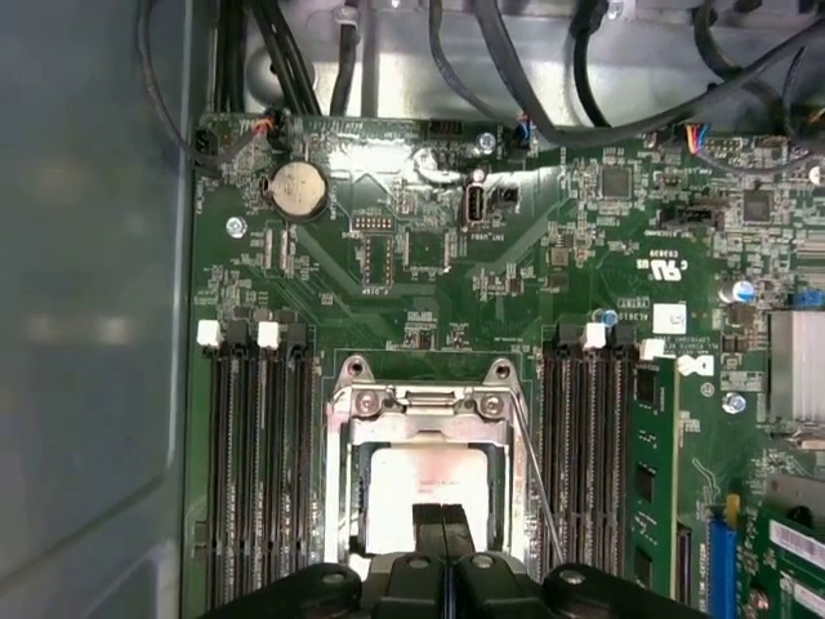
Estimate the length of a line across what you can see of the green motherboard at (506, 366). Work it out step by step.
True size ~ 22.4 cm
Edges: (190, 366), (768, 366)
Apparent size = 768 - 190 = 578 px
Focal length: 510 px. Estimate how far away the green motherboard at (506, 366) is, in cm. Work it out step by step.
Depth = focal length * true size / apparent size = 510 * 22.4 / 578 = 19.8 cm
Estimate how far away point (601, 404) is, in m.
0.193
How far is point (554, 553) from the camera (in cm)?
19.3
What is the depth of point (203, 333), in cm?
17.4
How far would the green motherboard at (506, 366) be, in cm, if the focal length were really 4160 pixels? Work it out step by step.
Depth = focal length * true size / apparent size = 4160 * 22.4 / 578 = 161.2 cm
